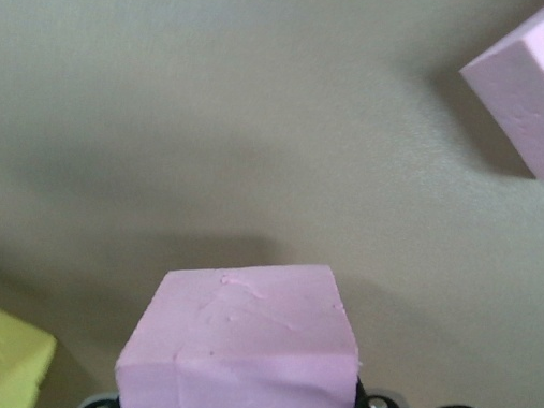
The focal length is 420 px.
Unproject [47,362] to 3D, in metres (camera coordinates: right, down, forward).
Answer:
(-0.126, 0.089, 0.232)

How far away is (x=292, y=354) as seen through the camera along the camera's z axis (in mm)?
108

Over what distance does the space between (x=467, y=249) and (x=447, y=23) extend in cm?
10.5

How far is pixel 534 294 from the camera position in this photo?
19.8cm

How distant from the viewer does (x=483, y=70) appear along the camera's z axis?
0.550 ft

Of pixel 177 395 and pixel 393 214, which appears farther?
pixel 393 214

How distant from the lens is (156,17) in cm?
19.8

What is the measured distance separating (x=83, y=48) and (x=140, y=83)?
0.033 m

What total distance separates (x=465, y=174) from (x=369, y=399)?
0.124 m

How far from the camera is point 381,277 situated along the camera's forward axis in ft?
0.672

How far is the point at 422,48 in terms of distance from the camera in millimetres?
188

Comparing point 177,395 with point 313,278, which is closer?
point 177,395

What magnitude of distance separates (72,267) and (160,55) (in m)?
0.120

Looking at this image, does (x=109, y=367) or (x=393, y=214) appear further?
(x=109, y=367)

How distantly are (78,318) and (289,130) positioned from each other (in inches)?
5.99

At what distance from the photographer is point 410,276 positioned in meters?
0.203

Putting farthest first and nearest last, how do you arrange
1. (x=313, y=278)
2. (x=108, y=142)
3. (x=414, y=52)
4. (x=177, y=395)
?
(x=108, y=142), (x=414, y=52), (x=313, y=278), (x=177, y=395)

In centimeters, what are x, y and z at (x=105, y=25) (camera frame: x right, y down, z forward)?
(-8.0, -8.6, 20.1)

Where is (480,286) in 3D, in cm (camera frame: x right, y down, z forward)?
(10.2, 4.0, 20.0)

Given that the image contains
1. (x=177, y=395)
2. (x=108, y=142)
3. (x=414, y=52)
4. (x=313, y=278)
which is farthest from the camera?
(x=108, y=142)

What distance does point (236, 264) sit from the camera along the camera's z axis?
212 mm

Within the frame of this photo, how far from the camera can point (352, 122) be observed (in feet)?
0.642

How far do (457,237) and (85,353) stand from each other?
206 mm
